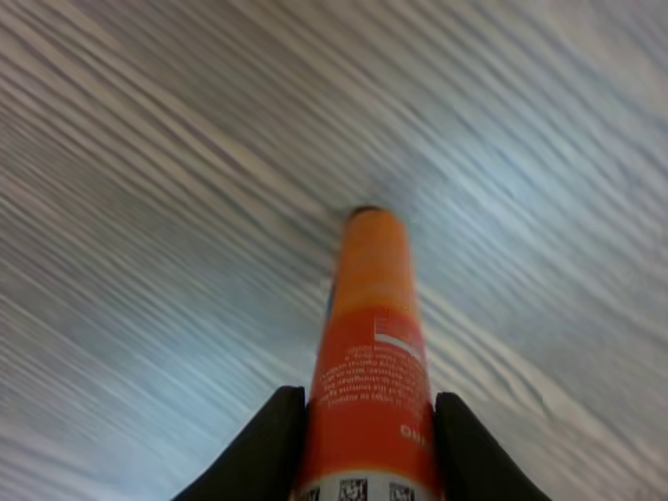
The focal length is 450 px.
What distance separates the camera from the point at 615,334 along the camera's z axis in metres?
0.190

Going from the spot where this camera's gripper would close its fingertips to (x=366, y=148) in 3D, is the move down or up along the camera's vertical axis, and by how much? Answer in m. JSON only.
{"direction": "up", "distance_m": 0.074}

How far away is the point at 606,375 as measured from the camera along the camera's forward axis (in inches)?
7.65

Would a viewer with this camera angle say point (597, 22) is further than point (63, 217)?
No

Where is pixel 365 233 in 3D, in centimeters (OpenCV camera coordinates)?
(1.1, -0.6, 16.0)

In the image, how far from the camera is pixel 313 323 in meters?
0.194

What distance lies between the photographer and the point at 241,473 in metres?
0.061

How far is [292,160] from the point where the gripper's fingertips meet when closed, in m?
0.111

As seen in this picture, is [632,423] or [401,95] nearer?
[401,95]

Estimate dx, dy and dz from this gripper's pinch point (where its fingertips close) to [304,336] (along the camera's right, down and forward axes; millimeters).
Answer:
(-19, 3, 101)

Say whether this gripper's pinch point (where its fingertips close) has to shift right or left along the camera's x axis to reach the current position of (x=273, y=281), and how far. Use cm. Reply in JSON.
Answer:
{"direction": "left", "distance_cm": 3.1}

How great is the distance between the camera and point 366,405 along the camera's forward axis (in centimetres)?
8.2

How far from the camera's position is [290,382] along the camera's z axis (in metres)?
0.201

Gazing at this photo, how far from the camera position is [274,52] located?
0.170 meters

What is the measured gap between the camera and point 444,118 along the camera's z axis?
6.79 inches

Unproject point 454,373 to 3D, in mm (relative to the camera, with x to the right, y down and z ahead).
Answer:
(54, 55, 197)

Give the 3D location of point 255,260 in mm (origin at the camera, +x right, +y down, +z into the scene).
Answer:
(-32, 4, 189)

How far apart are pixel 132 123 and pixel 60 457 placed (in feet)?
0.511

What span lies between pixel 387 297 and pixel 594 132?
11.9 centimetres

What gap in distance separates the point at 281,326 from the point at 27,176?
4.58 inches

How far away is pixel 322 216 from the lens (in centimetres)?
18.4

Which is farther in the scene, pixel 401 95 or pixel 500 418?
pixel 500 418

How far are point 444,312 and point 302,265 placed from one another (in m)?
0.063

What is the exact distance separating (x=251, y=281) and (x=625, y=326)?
164 mm

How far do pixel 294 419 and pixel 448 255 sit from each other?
11.9cm
